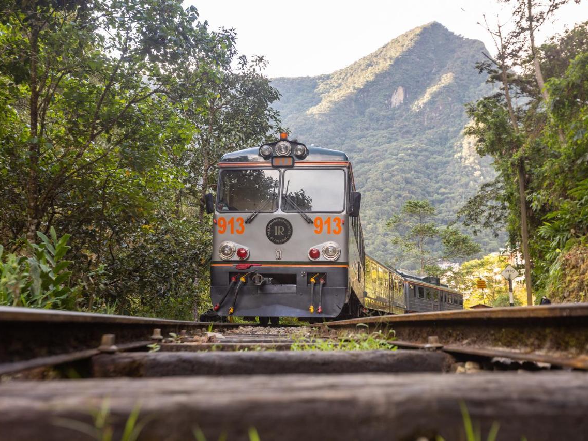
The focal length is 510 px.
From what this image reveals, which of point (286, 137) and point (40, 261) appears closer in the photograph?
point (40, 261)

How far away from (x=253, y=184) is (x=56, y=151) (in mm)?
3533

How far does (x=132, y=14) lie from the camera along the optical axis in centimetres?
881

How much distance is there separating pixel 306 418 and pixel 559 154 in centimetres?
1690

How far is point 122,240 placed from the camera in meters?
10.3

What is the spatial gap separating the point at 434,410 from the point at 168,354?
1517mm

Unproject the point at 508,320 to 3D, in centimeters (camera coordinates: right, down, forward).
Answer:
(112, 52, 263)

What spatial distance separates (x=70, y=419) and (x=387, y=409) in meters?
0.62

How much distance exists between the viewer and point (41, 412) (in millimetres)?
964

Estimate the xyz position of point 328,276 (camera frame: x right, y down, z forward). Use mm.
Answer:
(540, 891, 7983)

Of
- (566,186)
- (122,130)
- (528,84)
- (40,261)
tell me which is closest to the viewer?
(40,261)

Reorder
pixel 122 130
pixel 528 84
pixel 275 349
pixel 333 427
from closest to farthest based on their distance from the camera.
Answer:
1. pixel 333 427
2. pixel 275 349
3. pixel 122 130
4. pixel 528 84

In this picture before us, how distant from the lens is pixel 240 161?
881 centimetres

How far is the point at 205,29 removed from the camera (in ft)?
31.3

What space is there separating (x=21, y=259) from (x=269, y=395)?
646 cm

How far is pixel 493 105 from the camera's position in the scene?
21.1 metres

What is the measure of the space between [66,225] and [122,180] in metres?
1.35

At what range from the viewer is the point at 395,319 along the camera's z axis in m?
4.22

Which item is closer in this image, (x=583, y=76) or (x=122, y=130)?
(x=122, y=130)

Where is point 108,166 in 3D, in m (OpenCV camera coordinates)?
(-3.37, -0.98, 9.29)

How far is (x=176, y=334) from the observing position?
14.4ft

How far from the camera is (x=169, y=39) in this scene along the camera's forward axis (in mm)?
8881

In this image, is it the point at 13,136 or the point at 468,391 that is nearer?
the point at 468,391
